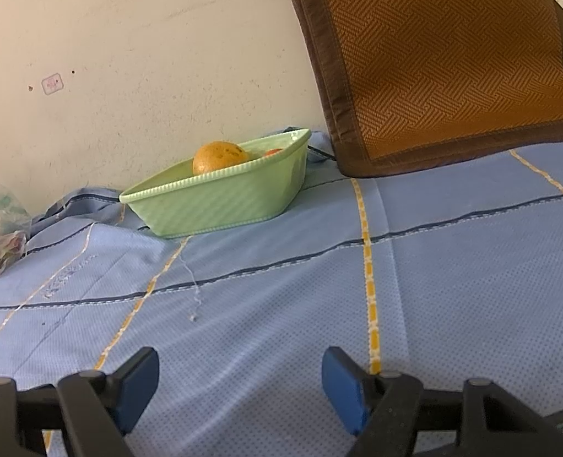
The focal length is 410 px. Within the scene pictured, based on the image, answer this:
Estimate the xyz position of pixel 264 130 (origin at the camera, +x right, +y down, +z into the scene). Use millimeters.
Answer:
(-21, -127, 524)

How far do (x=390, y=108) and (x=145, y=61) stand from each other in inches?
12.42

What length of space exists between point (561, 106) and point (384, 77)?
0.801 ft

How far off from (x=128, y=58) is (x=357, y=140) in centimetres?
31.3

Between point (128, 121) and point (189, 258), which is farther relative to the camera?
point (128, 121)

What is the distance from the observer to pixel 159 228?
38.3 cm

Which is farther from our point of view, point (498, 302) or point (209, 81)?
point (209, 81)

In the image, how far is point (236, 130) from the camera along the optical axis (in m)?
0.526

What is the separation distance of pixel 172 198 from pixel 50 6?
1.233 feet

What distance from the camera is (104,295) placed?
304mm

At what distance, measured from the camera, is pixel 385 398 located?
8.1 centimetres

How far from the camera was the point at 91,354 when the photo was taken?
0.230m

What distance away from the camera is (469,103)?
1.505 ft

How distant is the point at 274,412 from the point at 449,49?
464 millimetres

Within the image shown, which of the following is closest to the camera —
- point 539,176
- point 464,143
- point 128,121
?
point 539,176

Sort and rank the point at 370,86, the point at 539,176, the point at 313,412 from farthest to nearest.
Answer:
1. the point at 370,86
2. the point at 539,176
3. the point at 313,412

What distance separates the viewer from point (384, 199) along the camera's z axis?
0.330m

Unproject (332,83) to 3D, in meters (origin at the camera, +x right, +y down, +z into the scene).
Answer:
(0.064, -0.175, 0.477)

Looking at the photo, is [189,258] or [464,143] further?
[464,143]

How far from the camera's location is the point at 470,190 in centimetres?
29.7

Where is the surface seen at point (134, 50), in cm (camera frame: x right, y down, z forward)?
(-18.6, -23.7, 48.2)

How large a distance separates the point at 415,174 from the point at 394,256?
15.3 cm

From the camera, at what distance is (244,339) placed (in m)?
0.207
